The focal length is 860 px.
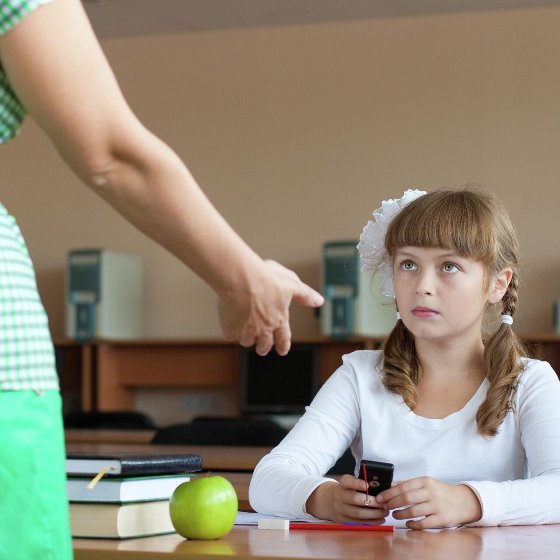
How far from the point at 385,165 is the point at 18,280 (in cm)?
497

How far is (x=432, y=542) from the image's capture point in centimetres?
110

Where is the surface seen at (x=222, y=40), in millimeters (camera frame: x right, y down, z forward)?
(-402, -1674, 6004)

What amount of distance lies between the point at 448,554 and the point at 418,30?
16.5ft

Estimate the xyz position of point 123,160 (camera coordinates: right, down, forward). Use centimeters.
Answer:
(-14, -11, 79)

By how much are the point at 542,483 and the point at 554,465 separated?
90 millimetres

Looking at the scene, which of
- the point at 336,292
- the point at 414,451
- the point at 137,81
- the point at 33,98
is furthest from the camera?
the point at 137,81

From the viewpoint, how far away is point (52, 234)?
628 centimetres

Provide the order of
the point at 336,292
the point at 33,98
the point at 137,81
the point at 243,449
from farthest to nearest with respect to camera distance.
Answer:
the point at 137,81 > the point at 336,292 > the point at 243,449 > the point at 33,98

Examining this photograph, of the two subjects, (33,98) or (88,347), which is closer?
(33,98)

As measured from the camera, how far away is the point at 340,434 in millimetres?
1748

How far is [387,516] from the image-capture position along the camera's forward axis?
1447mm

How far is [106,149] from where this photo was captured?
777mm

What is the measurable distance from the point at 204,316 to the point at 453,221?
4338 mm

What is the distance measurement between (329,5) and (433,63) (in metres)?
0.77

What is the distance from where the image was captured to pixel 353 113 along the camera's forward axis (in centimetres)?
571

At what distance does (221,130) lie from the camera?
5980 mm

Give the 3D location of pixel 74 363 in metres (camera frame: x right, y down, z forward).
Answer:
(-1.44, 0.58, 6.00)

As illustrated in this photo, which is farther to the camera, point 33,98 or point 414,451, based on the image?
point 414,451

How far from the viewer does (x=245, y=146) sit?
5.91 metres

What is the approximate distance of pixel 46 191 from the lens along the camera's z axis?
633 cm

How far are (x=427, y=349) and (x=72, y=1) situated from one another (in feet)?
3.99
